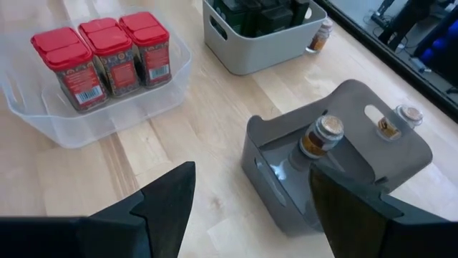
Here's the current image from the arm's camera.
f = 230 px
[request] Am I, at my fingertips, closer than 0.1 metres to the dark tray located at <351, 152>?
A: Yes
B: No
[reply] B
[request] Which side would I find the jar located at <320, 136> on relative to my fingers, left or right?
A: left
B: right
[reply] B
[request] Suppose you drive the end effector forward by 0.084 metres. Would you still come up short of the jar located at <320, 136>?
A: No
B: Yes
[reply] B
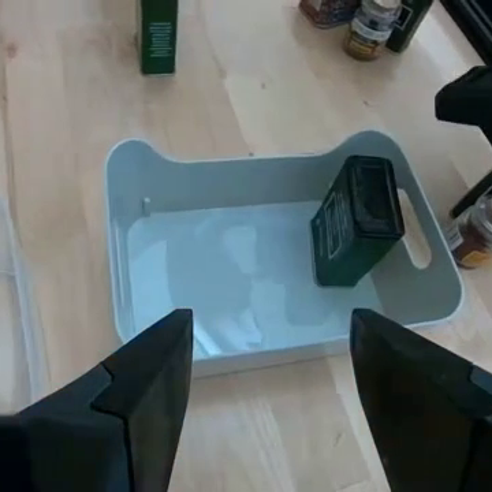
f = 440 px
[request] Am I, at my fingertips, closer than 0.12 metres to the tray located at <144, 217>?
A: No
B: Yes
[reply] A
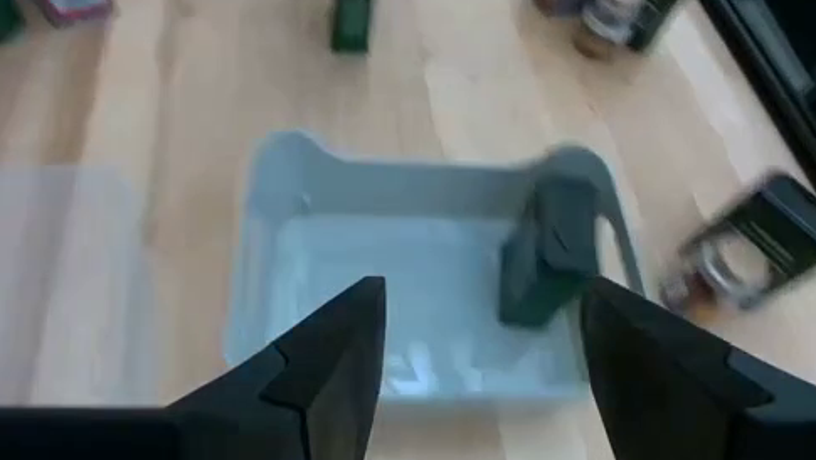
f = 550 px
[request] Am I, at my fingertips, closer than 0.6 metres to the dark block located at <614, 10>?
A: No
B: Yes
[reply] B
